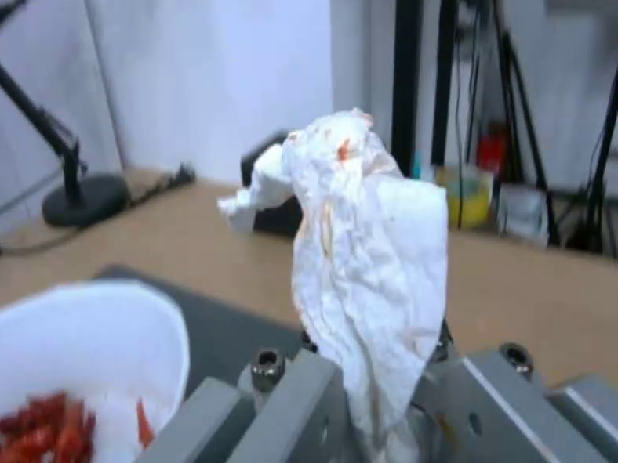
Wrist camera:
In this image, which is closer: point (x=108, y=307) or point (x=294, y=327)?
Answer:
Point (x=108, y=307).
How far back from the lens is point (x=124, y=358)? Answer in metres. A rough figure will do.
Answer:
0.34 m.
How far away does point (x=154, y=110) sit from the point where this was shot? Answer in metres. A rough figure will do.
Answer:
0.83 m.
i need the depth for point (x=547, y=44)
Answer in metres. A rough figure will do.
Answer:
2.32 m.
